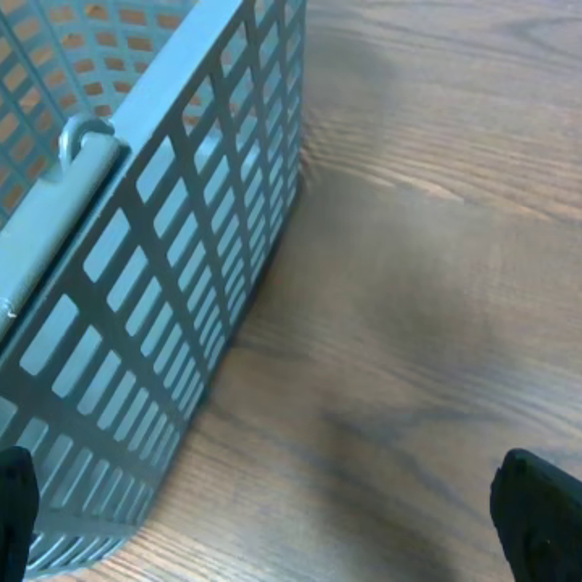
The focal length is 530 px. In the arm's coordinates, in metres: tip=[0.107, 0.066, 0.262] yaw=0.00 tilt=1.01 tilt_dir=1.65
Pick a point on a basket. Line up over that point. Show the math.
Basket: pixel (21, 156)
Going straight down, the gripper lands at: (308, 570)
Gap right in the image ≈ -0.232 m
Gap up in the image ≈ 0.309 m
Image right, in the arm's axes = (cos(yaw), sin(yaw)) = (cos(0.00), sin(0.00)) = (1.000, 0.000)
Image up, in the arm's axes = (-sin(yaw), cos(yaw)) = (0.000, 1.000)
Move = gap right × image right + gap up × image up = -0.232 × (1.000, 0.000) + 0.309 × (0.000, 1.000) = (-0.232, 0.309) m
Goal = tip + move = (0.107, 0.066) + (-0.232, 0.309) = (-0.125, 0.375) m
Length of the move = √((-0.232)² + 0.309²) = 0.386 m
Lined up before the move (within 0.02 m)? 0.386 ≥ 0.02, so no
